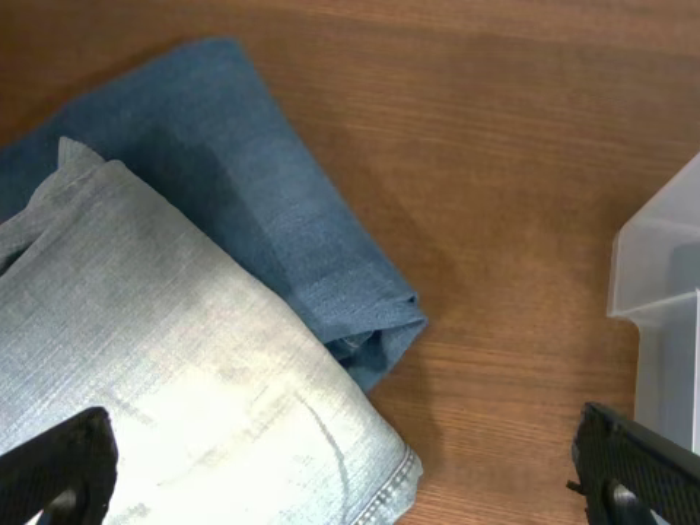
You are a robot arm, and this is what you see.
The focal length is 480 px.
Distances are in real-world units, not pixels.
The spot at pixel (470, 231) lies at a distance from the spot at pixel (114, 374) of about 22.8 centimetres.
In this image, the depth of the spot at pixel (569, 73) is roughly 35.3 centimetres.
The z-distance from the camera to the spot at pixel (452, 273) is 31.3 centimetres.
